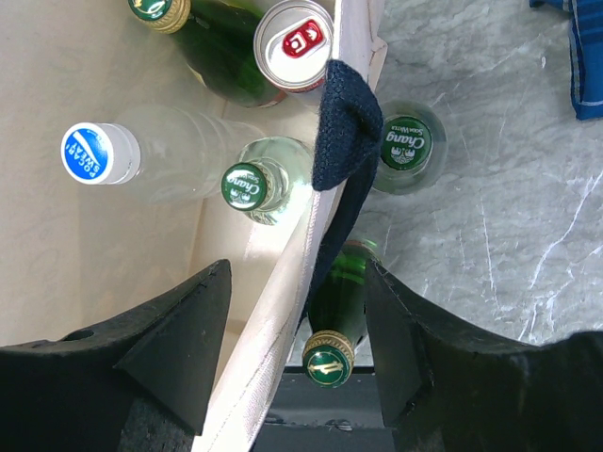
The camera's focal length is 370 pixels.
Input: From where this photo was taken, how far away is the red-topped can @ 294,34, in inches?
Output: Somewhere near 8.7 in.
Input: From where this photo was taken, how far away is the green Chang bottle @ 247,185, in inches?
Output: Somewhere near 8.1 in.
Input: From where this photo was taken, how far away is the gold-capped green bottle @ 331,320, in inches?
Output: Somewhere near 9.0 in.
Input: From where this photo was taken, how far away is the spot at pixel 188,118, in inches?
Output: Somewhere near 9.0 in.
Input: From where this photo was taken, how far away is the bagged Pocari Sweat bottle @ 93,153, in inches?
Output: Somewhere near 6.9 in.
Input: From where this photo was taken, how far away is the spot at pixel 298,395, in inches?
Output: Somewhere near 16.1 in.
